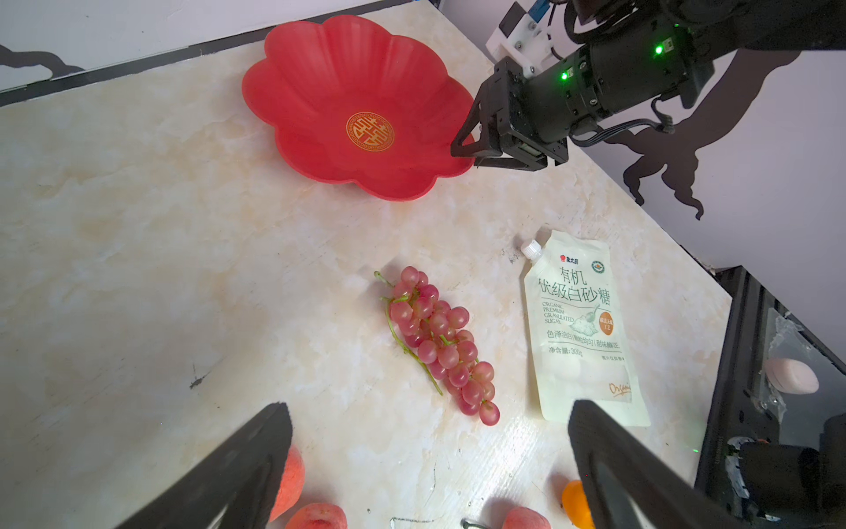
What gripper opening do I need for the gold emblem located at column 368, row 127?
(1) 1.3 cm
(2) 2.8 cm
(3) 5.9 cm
3
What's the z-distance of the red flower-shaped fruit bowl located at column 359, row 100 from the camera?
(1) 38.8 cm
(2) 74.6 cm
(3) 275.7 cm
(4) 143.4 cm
1
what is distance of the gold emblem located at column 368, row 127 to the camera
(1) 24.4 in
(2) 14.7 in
2
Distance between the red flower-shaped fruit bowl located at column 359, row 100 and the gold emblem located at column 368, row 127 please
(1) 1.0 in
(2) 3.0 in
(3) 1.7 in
3
